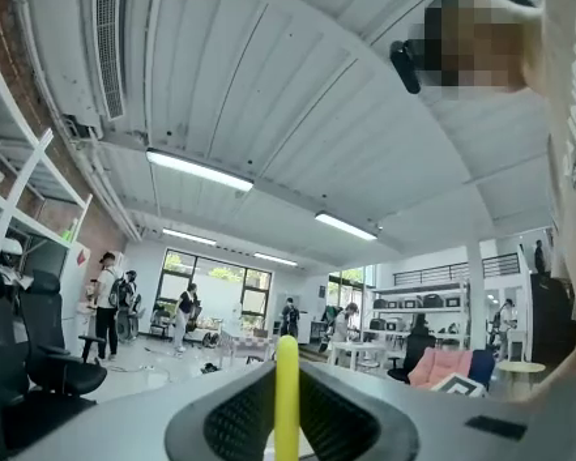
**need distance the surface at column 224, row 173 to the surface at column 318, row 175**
119.5 centimeters

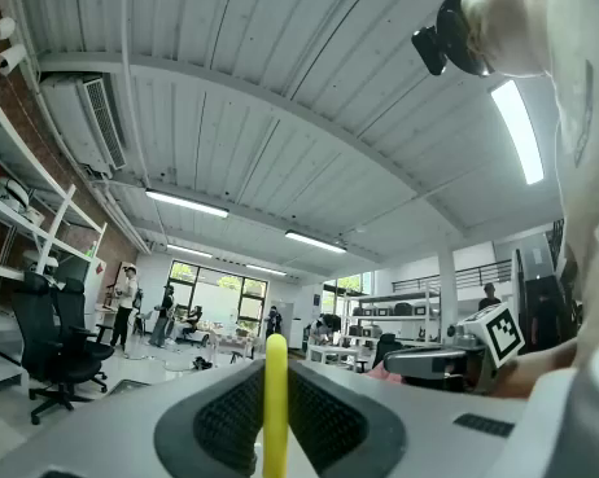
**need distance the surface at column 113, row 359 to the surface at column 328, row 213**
432.1 centimeters

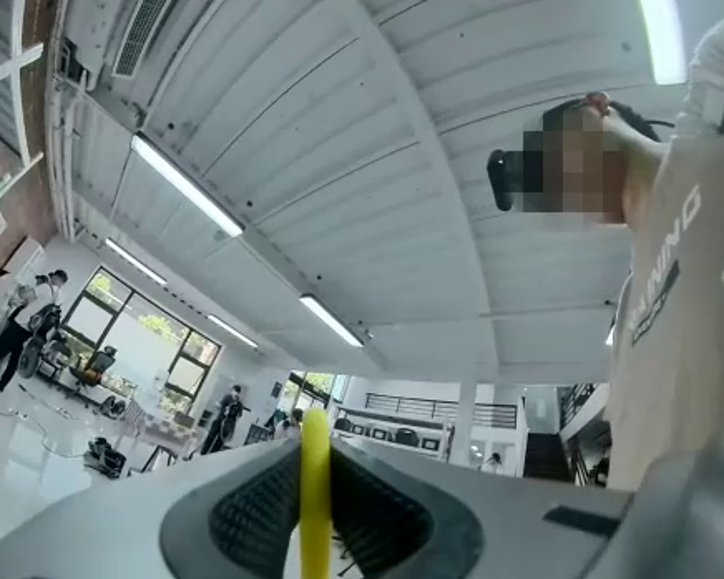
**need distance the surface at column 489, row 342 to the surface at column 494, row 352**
26.1 centimeters

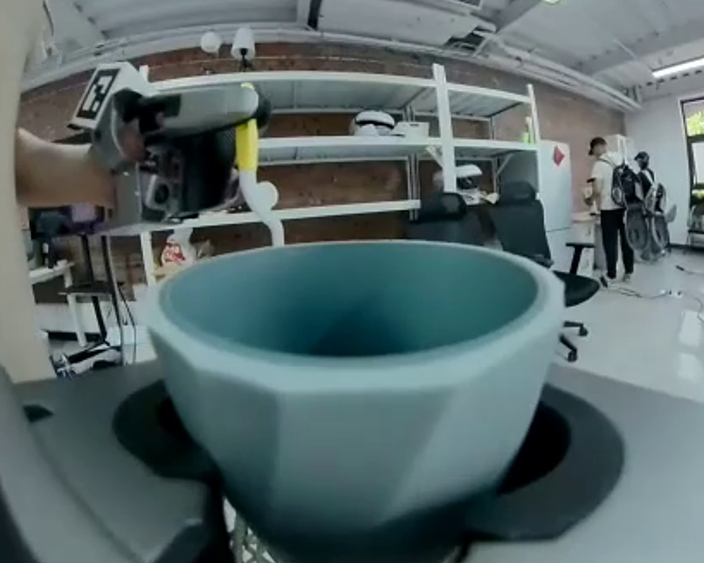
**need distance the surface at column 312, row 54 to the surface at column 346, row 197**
136.5 centimeters

